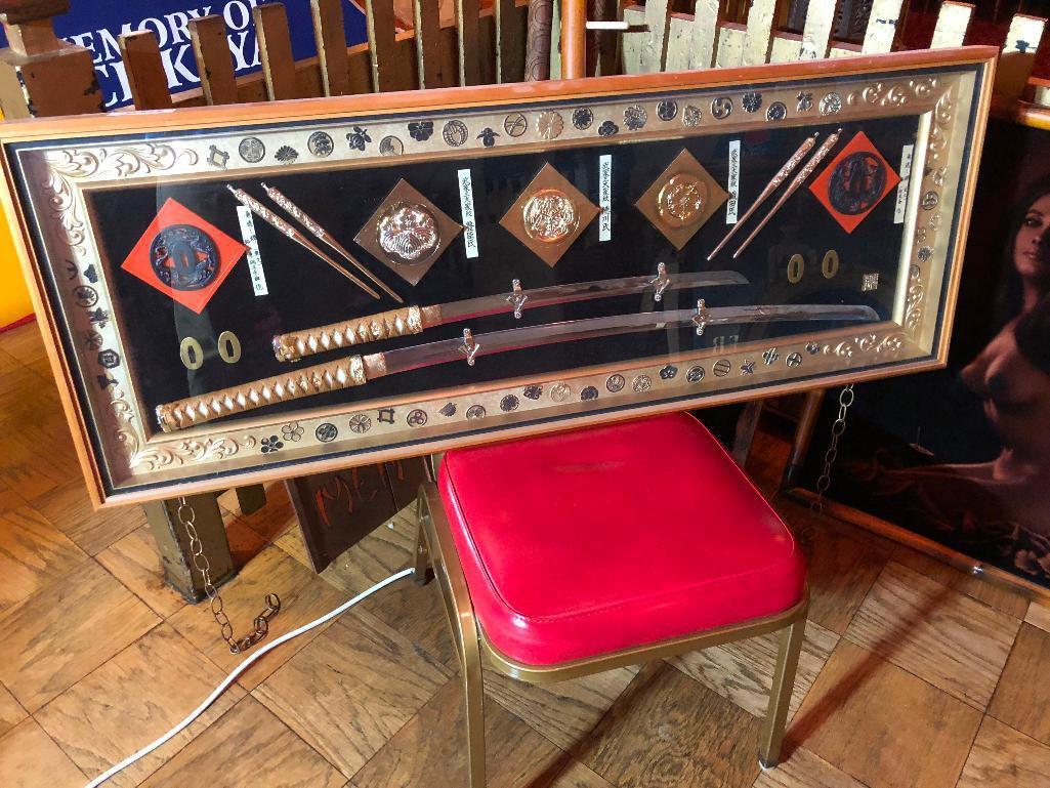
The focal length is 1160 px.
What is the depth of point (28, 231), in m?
1.212
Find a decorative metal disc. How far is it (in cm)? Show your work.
Location: (183, 257)
Endpoints: (154, 239), (214, 277)
Span in the image = √((214 − 154)² + (277 − 239)²) = 71 px
Real span ≈ 7.8 cm
Distance from the camera = focal length × real span ÷ span in the image = 1160 × 7.8 ÷ 71 = 127.4 cm
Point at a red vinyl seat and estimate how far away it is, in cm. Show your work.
Location: (615, 540)
Endpoints: (454, 534), (797, 546)
Span in the image = √((797 − 454)² + (546 − 534)²) = 343 px
Real span ≈ 41.7 cm
Distance from the camera = focal length × real span ÷ span in the image = 1160 × 41.7 ÷ 343 = 141.0 cm
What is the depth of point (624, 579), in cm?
136.9
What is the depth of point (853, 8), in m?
1.818
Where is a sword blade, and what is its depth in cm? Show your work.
Location: (610, 329)
Endpoints: (382, 355), (870, 307)
Span in the image = √((870 − 382)² + (355 − 307)²) = 490 px
Real span ≈ 60.2 cm
Distance from the camera = focal length × real span ÷ span in the image = 1160 × 60.2 ÷ 490 = 142.5 cm
